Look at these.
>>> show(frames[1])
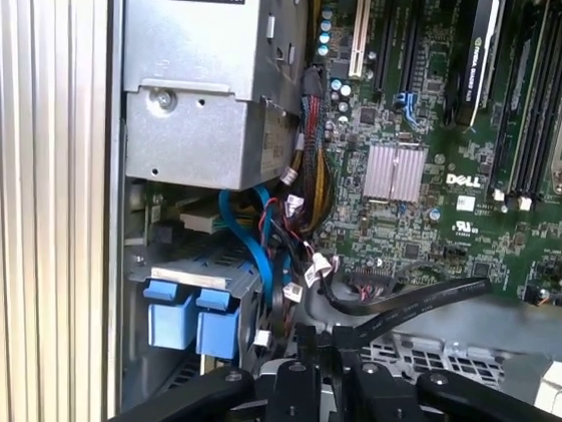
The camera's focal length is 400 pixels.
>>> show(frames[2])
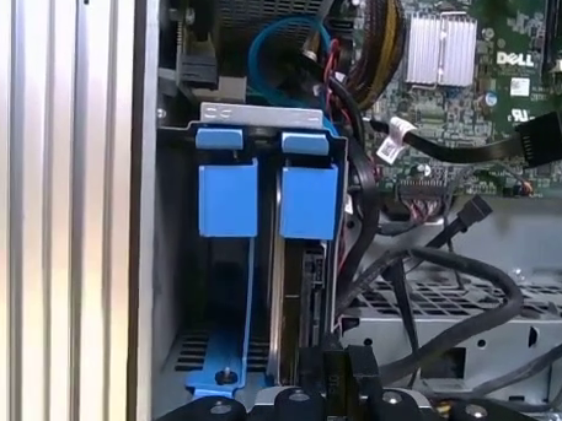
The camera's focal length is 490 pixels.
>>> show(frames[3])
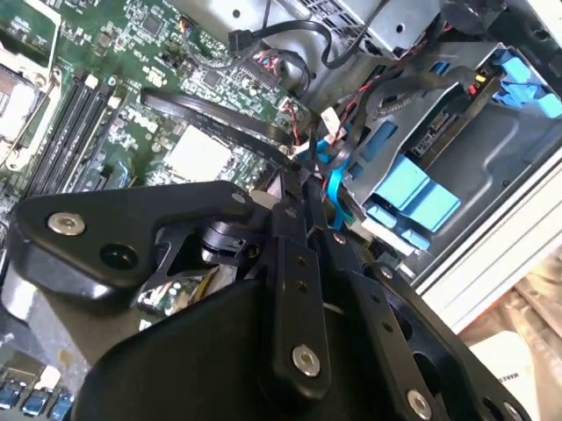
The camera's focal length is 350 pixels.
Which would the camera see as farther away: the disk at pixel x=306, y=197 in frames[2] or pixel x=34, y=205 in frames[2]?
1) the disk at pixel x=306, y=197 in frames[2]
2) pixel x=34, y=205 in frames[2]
2) pixel x=34, y=205 in frames[2]
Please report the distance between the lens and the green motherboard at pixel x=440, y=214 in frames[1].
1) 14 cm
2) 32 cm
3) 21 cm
2) 32 cm
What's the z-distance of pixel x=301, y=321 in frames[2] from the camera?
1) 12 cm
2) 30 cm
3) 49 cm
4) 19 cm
4) 19 cm
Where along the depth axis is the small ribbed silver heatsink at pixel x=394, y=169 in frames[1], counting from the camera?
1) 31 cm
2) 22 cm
1) 31 cm
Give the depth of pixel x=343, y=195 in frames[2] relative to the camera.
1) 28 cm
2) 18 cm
2) 18 cm
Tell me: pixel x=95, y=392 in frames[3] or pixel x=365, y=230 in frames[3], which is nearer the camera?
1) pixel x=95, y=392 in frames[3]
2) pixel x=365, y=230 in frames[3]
1) pixel x=95, y=392 in frames[3]
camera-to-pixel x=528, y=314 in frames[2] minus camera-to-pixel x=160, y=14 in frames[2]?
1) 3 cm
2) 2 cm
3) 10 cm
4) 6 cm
3) 10 cm
